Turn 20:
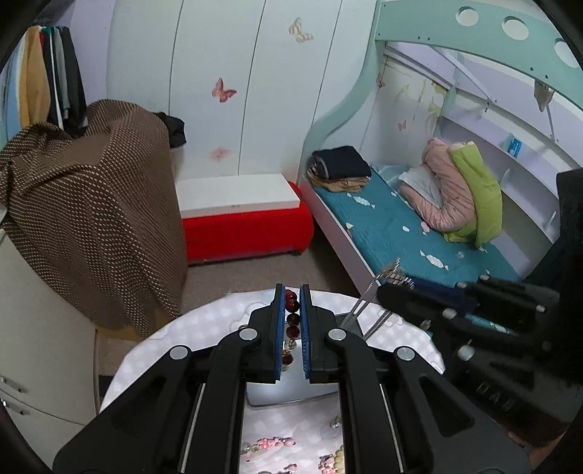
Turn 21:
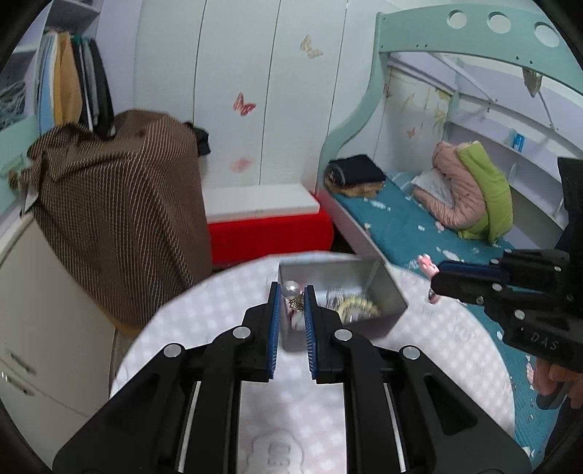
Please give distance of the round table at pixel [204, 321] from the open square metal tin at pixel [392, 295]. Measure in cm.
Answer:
24.7
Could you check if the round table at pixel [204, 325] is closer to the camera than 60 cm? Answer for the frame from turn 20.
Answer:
Yes.
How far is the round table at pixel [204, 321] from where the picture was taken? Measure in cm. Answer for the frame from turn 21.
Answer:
26.3
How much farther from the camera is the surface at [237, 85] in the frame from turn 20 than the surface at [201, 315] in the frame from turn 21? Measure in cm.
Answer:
63.7
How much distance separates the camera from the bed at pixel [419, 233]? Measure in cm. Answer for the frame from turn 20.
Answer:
104.9
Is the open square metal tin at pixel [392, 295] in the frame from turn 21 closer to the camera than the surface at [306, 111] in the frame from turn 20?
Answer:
Yes.
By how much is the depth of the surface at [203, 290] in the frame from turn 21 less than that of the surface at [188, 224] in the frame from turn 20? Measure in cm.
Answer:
64.6
